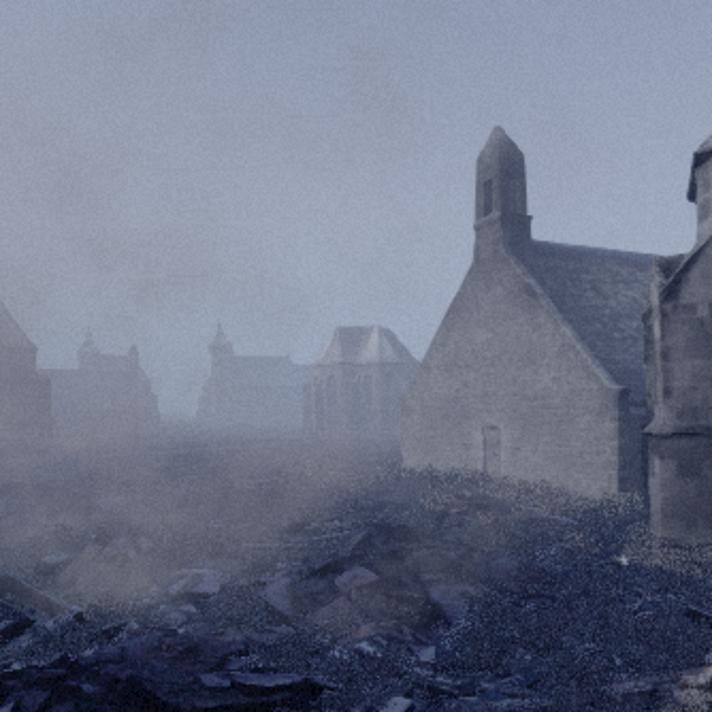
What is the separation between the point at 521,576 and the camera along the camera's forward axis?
380 inches

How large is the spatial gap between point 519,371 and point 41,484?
51.3ft

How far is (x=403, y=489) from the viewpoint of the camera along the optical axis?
23400 mm

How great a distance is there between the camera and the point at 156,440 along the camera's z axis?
2671 inches

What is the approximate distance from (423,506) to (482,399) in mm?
9045

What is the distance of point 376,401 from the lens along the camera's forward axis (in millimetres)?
77097

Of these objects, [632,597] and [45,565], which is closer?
[632,597]

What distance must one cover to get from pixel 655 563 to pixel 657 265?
5678 millimetres

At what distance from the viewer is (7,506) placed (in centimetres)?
2060

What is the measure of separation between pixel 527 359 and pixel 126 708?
1875 centimetres

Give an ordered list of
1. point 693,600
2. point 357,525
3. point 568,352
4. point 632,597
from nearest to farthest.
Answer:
point 693,600 < point 632,597 < point 357,525 < point 568,352

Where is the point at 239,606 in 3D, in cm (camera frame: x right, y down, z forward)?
(-154, 344, 935)

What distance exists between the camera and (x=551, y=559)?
11.2m

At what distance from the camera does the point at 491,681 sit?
6491 millimetres

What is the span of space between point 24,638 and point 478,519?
905cm

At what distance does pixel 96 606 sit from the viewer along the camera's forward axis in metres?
9.23

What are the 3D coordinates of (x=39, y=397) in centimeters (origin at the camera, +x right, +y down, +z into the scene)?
(-2249, 325, 5219)

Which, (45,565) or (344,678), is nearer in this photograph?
(344,678)

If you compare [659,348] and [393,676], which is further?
[659,348]

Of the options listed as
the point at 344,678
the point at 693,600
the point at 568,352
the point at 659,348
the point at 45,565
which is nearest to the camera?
the point at 344,678

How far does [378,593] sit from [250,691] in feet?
12.5

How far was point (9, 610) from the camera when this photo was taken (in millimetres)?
9217

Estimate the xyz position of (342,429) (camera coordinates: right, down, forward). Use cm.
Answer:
(-118, 851, 7681)
